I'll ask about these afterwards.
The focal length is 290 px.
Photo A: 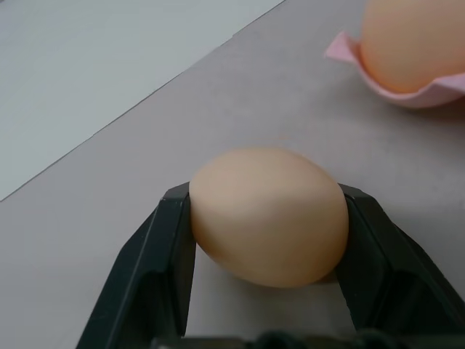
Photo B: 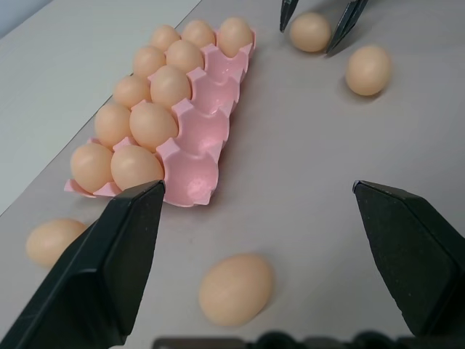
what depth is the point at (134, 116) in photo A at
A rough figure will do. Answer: Approximately 154 mm.
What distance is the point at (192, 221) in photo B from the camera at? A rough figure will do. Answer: The camera is 229 mm from the point at (192, 221) in photo B.
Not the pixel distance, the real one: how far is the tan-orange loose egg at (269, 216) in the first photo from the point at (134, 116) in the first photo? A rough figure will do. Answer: 112 mm or so.
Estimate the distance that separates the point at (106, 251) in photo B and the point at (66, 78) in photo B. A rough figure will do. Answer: I get 442 mm.
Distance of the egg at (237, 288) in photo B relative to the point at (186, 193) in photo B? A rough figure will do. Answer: About 94 mm apart.
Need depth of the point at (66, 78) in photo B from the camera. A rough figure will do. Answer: I'd estimate 413 mm.
